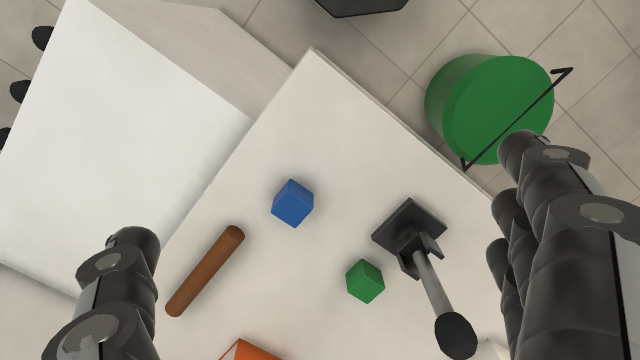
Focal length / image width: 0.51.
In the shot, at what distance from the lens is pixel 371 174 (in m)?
0.554

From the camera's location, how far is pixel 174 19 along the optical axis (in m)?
0.756

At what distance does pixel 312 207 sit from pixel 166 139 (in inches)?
11.82

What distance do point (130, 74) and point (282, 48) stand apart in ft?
2.850

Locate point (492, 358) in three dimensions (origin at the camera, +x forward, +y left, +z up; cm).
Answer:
(68.5, -35.0, -36.2)

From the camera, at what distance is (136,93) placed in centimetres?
57.1

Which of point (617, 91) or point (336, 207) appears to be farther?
point (617, 91)

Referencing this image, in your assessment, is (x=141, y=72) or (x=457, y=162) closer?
(x=141, y=72)

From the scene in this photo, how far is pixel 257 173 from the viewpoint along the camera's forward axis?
550 mm

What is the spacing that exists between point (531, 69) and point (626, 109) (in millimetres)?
741

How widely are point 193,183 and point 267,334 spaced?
1.144 feet

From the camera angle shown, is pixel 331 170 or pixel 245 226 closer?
pixel 331 170

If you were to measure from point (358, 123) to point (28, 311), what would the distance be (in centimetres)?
76.0

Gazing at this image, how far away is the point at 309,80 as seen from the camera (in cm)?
48.9

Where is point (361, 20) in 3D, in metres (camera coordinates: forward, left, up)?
(1.299, -0.160, 0.614)

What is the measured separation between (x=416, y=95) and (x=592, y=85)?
739 mm

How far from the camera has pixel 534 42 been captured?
1.342 m

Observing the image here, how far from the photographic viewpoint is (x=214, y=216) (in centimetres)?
58.3

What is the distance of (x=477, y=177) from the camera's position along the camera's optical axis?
5.219 ft

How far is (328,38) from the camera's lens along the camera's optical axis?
1.324 meters

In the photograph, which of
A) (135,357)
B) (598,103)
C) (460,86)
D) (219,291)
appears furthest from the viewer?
(598,103)

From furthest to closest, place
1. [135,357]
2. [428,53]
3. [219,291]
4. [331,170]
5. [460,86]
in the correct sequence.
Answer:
[428,53]
[460,86]
[219,291]
[331,170]
[135,357]

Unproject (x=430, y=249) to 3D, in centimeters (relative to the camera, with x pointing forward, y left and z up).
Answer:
(50.3, -16.5, -10.4)
